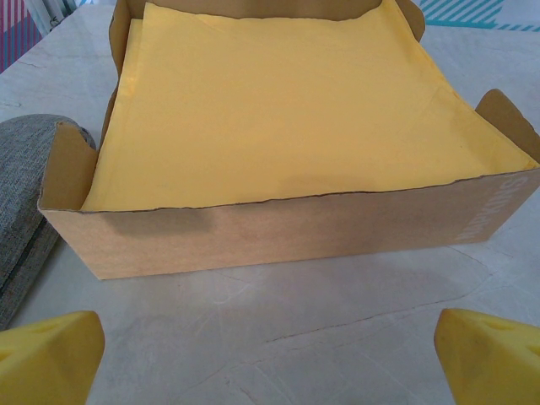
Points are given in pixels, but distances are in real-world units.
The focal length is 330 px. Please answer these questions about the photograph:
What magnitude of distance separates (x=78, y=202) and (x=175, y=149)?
0.055 meters

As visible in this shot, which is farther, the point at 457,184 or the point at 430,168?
the point at 430,168

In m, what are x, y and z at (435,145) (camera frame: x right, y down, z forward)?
(0.094, -0.032, 0.181)

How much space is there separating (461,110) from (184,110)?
163 millimetres

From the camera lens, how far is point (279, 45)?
0.800ft

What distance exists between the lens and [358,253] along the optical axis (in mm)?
169

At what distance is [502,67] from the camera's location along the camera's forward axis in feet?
0.961

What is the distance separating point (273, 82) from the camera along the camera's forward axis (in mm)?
216

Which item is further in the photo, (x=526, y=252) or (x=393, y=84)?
(x=393, y=84)

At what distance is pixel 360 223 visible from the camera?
14.2 centimetres

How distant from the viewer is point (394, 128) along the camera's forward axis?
19.1cm

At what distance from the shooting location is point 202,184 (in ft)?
0.536

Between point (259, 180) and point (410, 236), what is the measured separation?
0.079 metres

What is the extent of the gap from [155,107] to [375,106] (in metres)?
0.134

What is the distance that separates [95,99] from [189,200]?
157 mm

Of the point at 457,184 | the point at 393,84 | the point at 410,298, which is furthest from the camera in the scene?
the point at 393,84

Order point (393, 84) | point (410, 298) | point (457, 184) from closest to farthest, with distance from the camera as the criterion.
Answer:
point (457, 184) → point (410, 298) → point (393, 84)

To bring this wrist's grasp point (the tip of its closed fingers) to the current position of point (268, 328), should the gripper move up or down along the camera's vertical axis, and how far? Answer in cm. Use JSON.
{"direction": "down", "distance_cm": 2.1}

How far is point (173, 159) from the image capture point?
174 millimetres

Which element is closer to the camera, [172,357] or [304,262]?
[172,357]

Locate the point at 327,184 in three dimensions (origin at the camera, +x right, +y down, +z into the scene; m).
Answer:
(0.031, -0.010, 0.166)

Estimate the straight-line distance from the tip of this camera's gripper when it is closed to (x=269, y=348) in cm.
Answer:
5.6

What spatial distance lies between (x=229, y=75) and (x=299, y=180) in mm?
98

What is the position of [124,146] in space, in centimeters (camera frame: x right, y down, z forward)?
(-7.6, -3.1, 17.9)

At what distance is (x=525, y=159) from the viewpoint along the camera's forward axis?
0.149m

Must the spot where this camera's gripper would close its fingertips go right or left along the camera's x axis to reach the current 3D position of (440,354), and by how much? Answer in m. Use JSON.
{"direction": "right", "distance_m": 0.048}

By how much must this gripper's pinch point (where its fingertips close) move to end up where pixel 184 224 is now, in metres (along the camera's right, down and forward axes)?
(-0.031, -0.027, 0.032)
